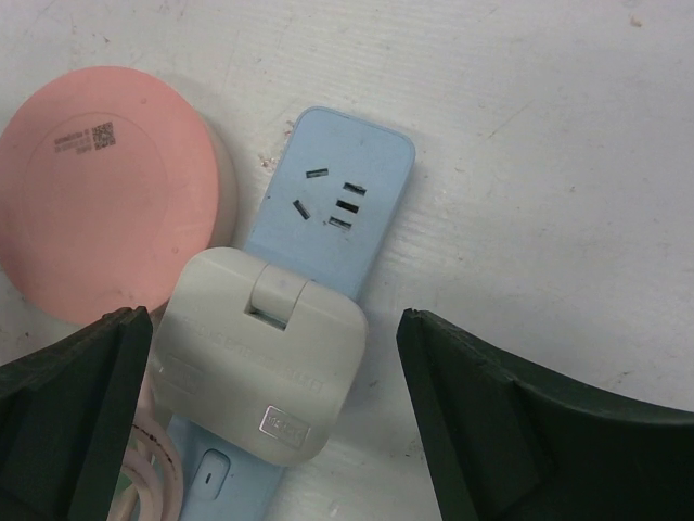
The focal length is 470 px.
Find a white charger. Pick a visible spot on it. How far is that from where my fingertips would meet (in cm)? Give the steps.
Where the fingertips would meet: at (272, 317), depth ≈ 14.9 cm
White charger: at (257, 350), depth ≈ 14.8 cm
Forward = object depth - fingertip depth = 14.8 - 14.9 = -0.1 cm
Right of the fingertips ≈ -0.5 cm
Down from the fingertips ≈ 1.0 cm
Total distance = sqrt(forward^2 + right^2 + down^2) = sqrt((-0.1)^2 + (-0.5)^2 + 1.0^2) = 1.1 cm
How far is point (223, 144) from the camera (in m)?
0.201
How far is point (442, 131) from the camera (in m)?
0.181
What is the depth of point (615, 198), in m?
0.166
